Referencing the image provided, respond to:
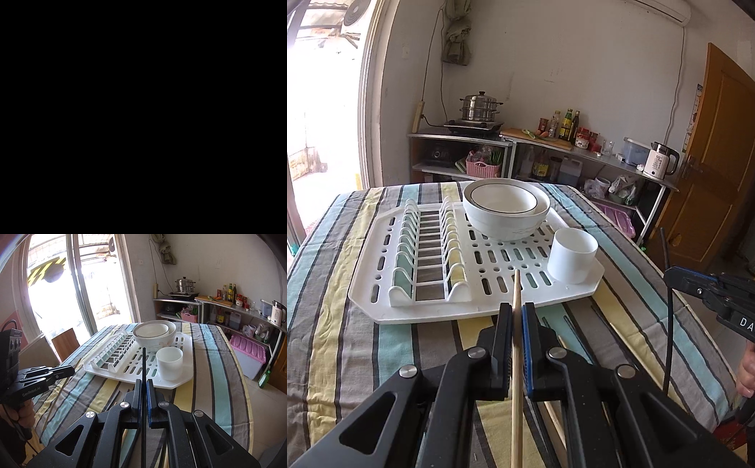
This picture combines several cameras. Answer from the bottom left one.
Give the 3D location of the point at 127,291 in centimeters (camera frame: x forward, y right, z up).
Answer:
(131.0, -20.1, 85.1)

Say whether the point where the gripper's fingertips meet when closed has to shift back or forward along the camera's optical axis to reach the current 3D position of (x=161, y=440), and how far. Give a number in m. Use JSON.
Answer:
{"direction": "forward", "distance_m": 0.038}

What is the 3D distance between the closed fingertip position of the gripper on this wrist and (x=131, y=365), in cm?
22.9

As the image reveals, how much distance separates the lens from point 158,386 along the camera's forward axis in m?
0.259

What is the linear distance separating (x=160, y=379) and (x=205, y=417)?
8.88 inches

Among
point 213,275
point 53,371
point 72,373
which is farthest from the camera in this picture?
point 213,275

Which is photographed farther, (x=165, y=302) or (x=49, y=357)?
(x=165, y=302)

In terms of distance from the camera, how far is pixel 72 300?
96.7cm

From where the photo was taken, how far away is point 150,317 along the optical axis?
1616mm

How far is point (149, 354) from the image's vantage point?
0.390 m

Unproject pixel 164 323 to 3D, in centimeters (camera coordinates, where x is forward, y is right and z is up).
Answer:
(41.2, 8.6, 12.2)

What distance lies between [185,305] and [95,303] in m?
1.542

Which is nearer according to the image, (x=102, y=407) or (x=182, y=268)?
(x=102, y=407)

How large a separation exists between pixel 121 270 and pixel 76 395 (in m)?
1.523

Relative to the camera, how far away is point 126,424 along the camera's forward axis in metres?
0.065

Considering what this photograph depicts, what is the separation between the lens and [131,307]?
144.1 centimetres

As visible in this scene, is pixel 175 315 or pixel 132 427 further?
pixel 175 315

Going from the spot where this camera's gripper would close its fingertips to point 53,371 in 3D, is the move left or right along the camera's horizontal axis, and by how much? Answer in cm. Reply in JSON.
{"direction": "left", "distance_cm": 15.0}

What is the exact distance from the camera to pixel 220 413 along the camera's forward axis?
177 millimetres

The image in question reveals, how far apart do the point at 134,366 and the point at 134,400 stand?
0.266 meters

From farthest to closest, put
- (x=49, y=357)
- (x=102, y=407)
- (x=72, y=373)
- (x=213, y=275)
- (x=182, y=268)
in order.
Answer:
(x=182, y=268)
(x=213, y=275)
(x=49, y=357)
(x=102, y=407)
(x=72, y=373)

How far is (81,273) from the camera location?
83.5cm

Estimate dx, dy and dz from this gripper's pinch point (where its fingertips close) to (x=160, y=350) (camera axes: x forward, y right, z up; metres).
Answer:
(0.162, 0.046, 0.048)

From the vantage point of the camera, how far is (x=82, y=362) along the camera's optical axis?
428 mm

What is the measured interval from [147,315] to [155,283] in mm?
497

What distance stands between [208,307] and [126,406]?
5.085 ft

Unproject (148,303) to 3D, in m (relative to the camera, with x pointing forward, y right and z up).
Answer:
(1.479, 0.089, 0.745)
